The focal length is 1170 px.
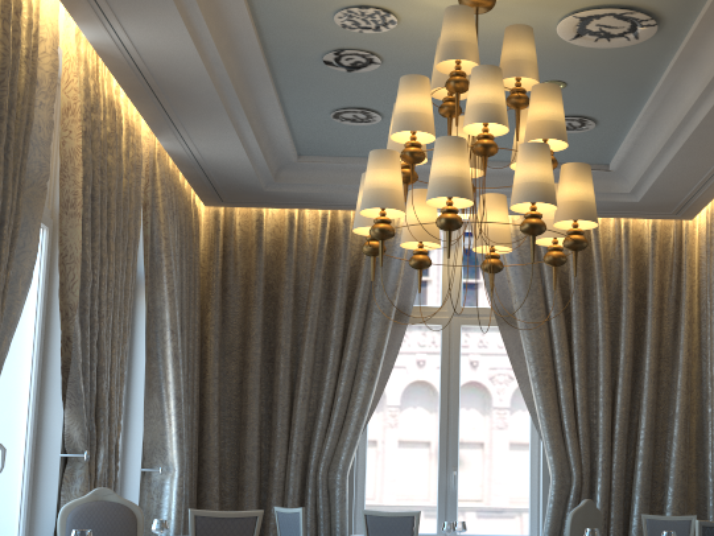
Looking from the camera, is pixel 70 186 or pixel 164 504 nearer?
pixel 70 186

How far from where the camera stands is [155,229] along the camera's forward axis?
33.4 ft

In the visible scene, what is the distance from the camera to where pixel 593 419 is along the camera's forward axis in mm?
11486

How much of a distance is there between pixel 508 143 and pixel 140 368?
383 cm

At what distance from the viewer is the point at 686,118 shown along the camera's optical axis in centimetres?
883

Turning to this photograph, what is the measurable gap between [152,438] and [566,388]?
13.1 feet

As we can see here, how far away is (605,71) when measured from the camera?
852cm

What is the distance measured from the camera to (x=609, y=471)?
11190 mm

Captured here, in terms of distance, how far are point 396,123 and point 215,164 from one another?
4.07m

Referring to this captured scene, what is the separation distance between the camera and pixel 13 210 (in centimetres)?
654

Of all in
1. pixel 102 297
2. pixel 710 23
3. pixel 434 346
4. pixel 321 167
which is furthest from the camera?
pixel 434 346

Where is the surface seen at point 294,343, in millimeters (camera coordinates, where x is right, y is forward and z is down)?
(-621, 11881, 768)

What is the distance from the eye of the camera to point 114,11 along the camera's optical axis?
723 centimetres

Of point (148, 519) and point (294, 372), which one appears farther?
point (294, 372)

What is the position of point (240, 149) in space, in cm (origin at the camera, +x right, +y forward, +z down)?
(-97, 997, -99)

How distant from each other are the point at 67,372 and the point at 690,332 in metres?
6.34

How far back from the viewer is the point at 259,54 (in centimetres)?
839

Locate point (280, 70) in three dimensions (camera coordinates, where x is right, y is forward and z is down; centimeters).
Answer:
(-56, 882, -147)

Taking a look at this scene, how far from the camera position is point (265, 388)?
38.7 ft

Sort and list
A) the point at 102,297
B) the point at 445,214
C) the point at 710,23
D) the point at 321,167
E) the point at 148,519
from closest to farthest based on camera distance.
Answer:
the point at 445,214, the point at 710,23, the point at 102,297, the point at 148,519, the point at 321,167

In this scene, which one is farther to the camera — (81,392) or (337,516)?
(337,516)

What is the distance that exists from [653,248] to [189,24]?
19.7ft

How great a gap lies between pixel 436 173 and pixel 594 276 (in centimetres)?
583
